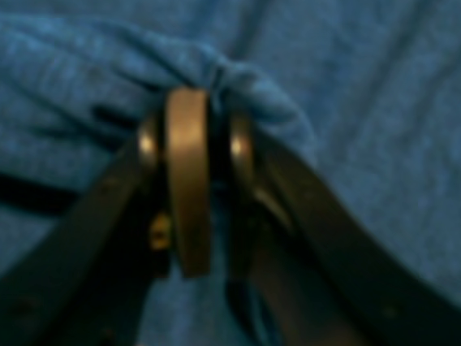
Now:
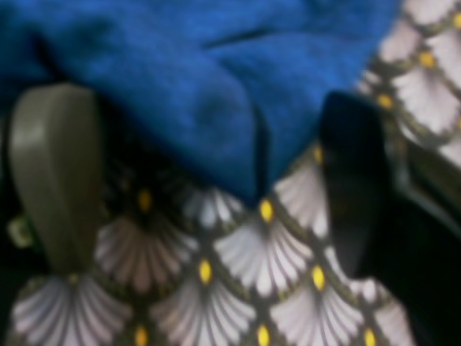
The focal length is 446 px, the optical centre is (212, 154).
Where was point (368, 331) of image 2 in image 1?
out of view
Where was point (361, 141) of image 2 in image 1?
on the gripper
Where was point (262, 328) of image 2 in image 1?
out of view
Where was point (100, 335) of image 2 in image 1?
out of view
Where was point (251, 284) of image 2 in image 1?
out of view
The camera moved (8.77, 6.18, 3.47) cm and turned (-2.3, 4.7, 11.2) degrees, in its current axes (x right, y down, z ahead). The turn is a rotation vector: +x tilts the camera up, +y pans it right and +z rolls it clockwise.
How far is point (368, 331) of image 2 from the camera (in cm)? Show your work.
Same point in image 1: out of view, so can't triangulate
Depth ≈ 14.9 cm
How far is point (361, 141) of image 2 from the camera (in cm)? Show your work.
Same point in image 1: it moves with the camera, so can't triangulate
Depth ≈ 8.7 cm
